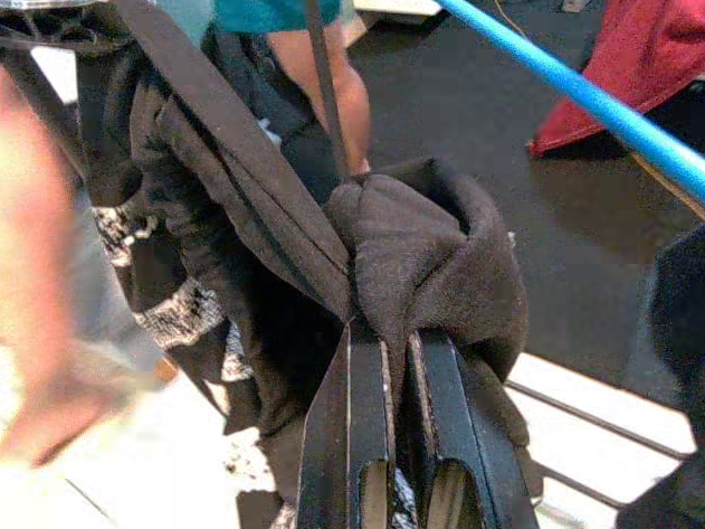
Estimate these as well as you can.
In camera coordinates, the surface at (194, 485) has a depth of 833mm.
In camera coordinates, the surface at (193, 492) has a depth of 826mm.
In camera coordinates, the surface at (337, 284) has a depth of 102mm.
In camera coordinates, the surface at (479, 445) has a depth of 67mm.
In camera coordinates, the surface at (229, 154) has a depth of 121mm.
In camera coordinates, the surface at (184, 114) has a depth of 140mm.
